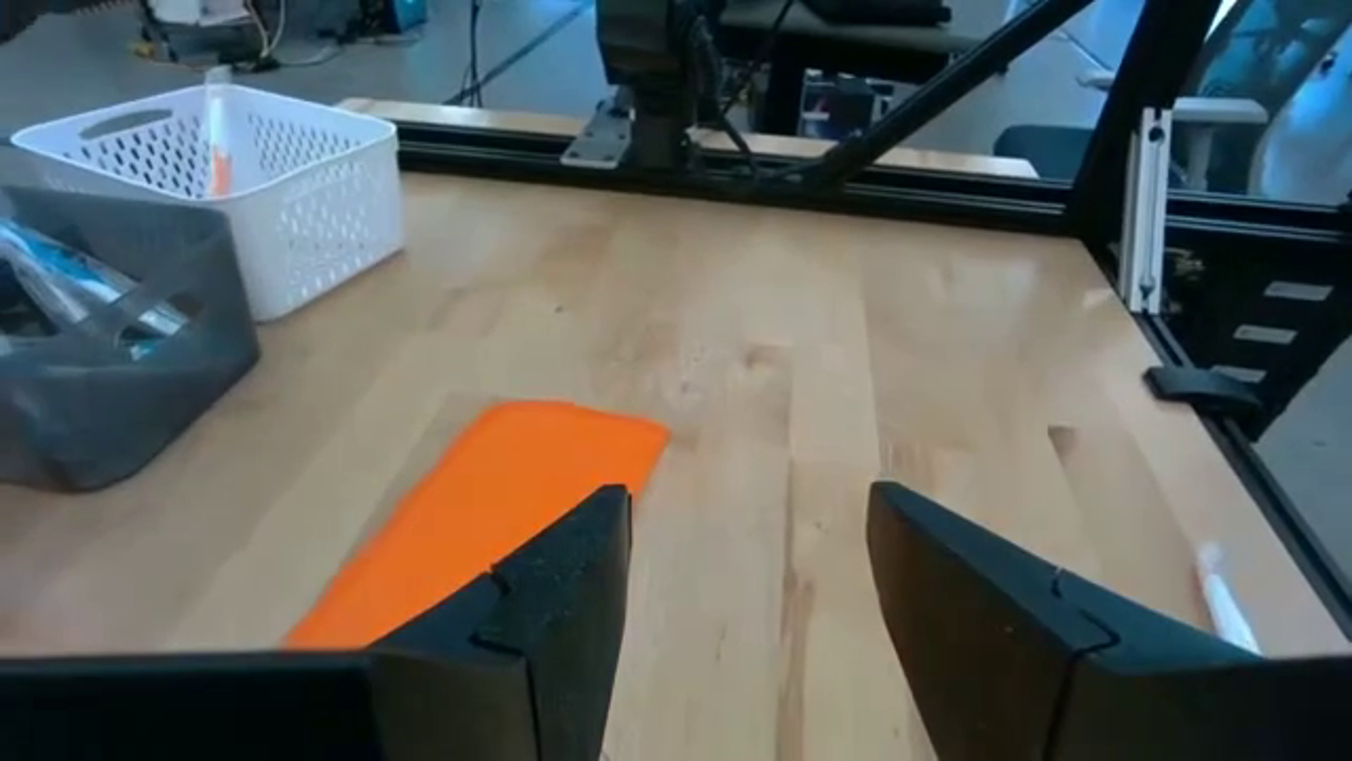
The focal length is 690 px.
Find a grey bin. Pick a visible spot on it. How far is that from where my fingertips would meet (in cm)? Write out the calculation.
Where the fingertips would meet: at (745, 507), depth ≈ 11.0 cm
Grey bin: at (100, 402), depth ≈ 29.6 cm
Forward = object depth - fingertip depth = 29.6 - 11.0 = 18.6 cm
Right of the fingertips ≈ -26.4 cm
Down from the fingertips ≈ -1.2 cm
Distance = √(forward² + right² + down²) = √(18.6² + (-26.4)² + (-1.2)²) = 32.3 cm
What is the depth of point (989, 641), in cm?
7.1
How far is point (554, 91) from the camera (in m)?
3.27
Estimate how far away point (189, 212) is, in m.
0.36
